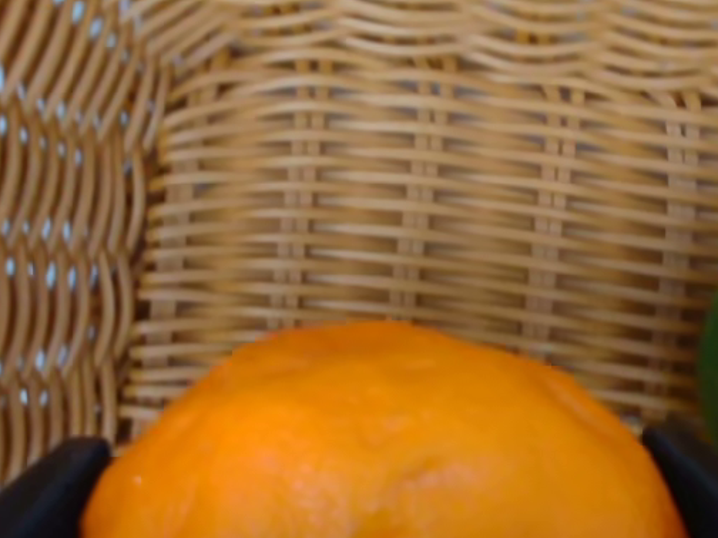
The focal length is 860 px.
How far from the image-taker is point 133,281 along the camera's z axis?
17.2 centimetres

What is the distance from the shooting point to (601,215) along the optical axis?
0.172 metres

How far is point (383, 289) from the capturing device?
6.77 inches

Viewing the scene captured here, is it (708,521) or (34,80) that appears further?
(34,80)

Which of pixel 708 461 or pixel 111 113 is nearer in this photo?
pixel 708 461

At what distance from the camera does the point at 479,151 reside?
0.561 ft

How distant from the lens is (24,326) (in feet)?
0.491

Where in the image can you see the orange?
(382,457)

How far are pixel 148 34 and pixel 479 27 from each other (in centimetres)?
6.2

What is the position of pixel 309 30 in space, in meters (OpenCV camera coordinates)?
(-0.010, -0.047, 0.169)

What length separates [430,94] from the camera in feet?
0.556

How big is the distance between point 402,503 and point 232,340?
0.307ft

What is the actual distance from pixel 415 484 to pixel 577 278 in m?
0.097

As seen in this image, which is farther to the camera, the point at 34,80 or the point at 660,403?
the point at 660,403

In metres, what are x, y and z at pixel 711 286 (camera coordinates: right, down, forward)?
(0.069, 0.003, 0.172)

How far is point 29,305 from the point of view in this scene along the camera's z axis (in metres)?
0.150

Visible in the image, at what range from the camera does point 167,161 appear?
17.3 centimetres

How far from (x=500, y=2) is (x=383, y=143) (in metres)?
0.035
